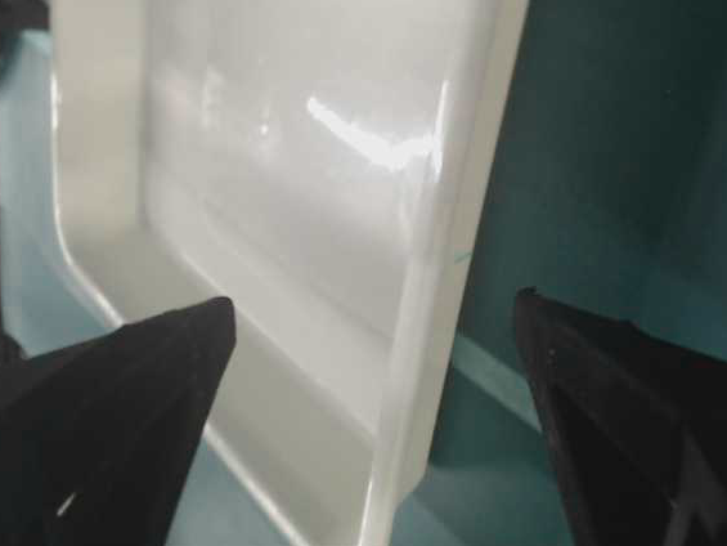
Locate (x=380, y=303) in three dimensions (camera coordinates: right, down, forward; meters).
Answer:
(0.006, 0.010, 0.277)

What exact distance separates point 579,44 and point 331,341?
14.7cm

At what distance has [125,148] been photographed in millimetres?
414

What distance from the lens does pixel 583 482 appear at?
0.127 metres

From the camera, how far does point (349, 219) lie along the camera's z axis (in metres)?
0.284

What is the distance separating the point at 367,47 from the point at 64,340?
0.407m

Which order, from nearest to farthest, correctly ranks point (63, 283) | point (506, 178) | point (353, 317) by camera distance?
point (506, 178), point (353, 317), point (63, 283)

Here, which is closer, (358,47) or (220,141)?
(358,47)

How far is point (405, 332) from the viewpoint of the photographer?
0.205 meters

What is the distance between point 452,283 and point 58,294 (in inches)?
16.61

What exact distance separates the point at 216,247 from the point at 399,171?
134 millimetres

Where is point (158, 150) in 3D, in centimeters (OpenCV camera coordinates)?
(-10.1, -6.0, 40.0)

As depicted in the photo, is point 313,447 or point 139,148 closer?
point 313,447

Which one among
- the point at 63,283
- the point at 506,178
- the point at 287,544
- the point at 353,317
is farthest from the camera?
the point at 63,283

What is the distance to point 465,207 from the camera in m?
0.219

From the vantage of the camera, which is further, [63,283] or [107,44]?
[63,283]

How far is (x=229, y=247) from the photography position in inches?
14.04

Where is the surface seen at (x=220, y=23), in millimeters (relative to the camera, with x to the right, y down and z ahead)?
(-59, -102, 335)

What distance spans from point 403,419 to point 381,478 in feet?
0.065

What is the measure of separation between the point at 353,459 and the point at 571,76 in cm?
15.4

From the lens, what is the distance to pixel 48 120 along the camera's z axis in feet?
1.737

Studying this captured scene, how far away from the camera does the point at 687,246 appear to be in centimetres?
18.6

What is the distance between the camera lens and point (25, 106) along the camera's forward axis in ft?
1.850
